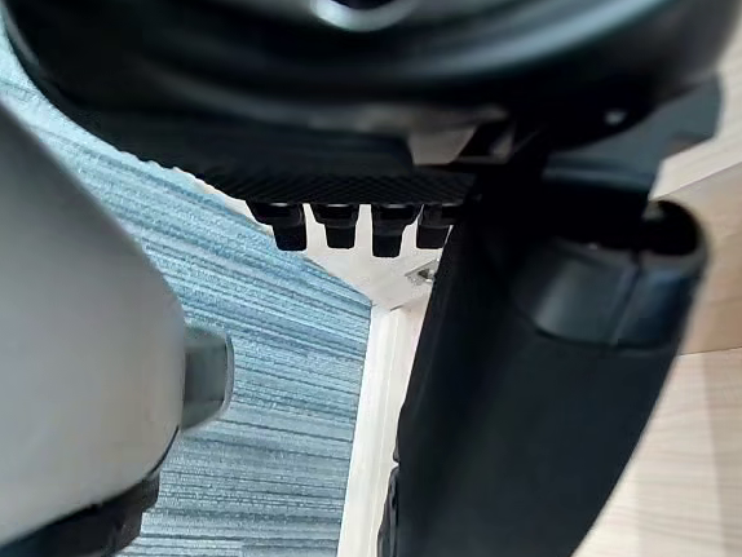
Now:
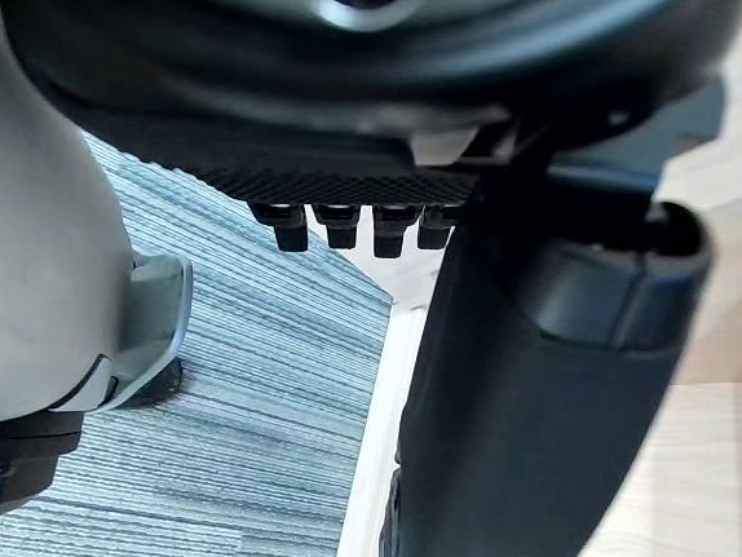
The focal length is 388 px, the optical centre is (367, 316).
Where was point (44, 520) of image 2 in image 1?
hidden
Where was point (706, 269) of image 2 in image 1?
on the gripper
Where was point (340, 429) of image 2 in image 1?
[331, 433]
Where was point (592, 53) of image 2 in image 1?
on the gripper
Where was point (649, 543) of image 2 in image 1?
[636, 514]
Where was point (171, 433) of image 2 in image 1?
hidden
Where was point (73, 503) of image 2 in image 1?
hidden
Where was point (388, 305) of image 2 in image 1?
[368, 308]
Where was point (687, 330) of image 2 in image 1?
on the gripper
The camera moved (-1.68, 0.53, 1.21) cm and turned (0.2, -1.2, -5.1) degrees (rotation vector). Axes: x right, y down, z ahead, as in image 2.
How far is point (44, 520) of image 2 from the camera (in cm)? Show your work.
Same point in image 1: hidden, so can't triangulate
Depth ≈ 35.7 cm
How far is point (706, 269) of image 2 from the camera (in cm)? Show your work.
Same point in image 1: it moves with the camera, so can't triangulate
Depth ≈ 4.5 cm
